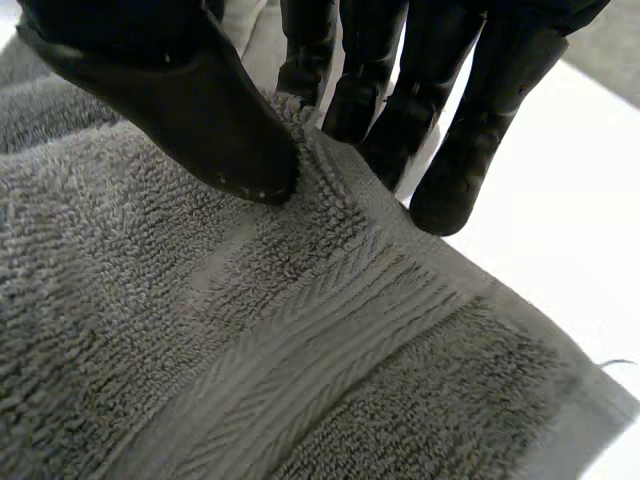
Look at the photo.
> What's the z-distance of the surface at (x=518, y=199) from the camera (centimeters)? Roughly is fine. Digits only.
37
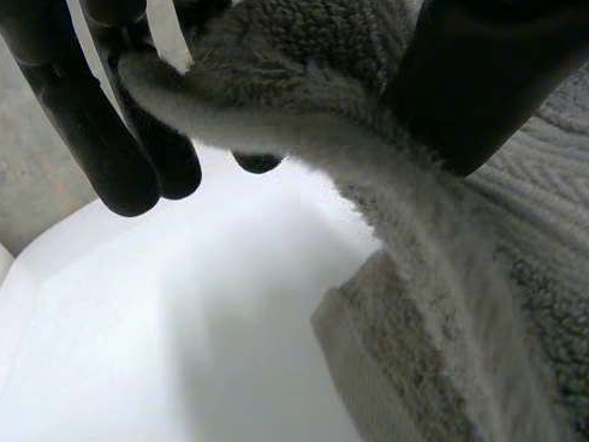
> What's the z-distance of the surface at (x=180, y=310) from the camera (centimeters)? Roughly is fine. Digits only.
26
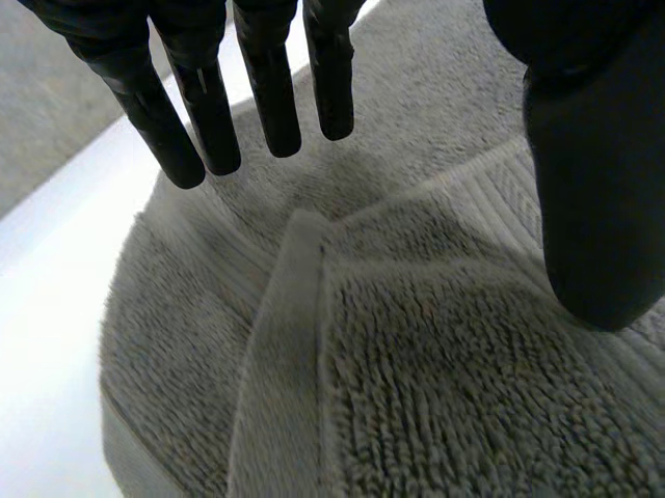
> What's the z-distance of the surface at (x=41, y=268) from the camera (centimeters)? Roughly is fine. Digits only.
33
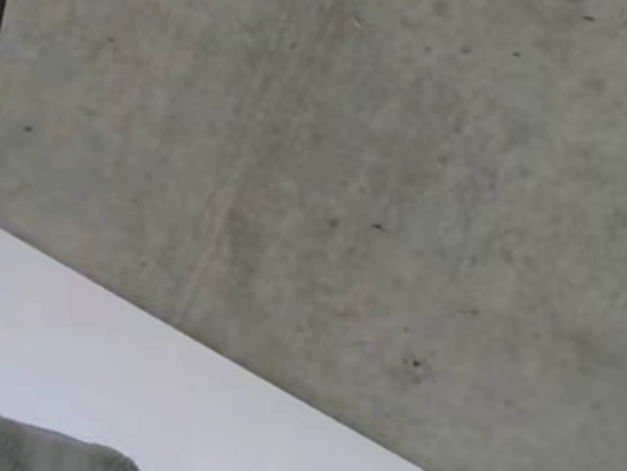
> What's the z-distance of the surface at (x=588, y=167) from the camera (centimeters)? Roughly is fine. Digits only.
62
